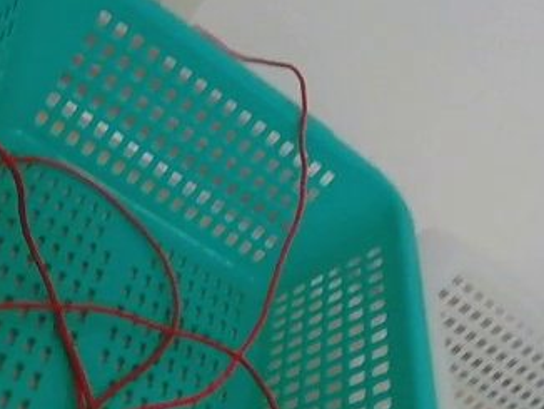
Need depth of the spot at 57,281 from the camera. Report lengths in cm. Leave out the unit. 32.6
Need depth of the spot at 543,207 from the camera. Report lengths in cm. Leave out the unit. 53.7
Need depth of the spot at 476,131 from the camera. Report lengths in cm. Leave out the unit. 50.4
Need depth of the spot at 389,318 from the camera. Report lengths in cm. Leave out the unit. 33.8
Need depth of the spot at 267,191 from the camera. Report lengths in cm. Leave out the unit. 40.3
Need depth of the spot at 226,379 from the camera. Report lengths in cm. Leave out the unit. 35.9
